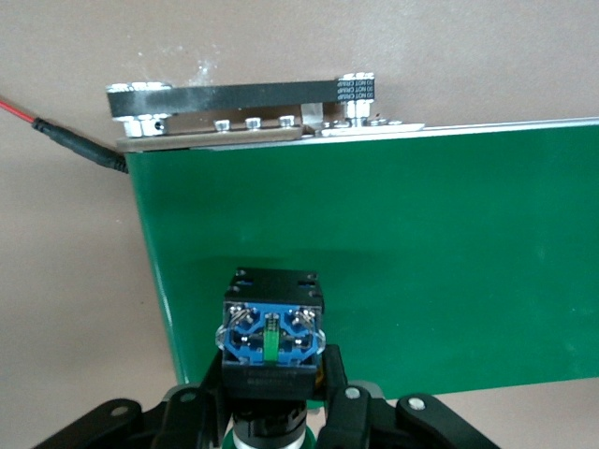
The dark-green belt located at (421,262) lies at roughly 17.9 centimeters from the camera.
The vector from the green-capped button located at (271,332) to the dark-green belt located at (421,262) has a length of 9.2 centimeters.
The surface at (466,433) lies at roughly 9.5 centimeters from the camera.
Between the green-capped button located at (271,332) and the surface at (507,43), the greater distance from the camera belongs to the surface at (507,43).
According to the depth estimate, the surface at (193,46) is 20.4 centimeters from the camera.
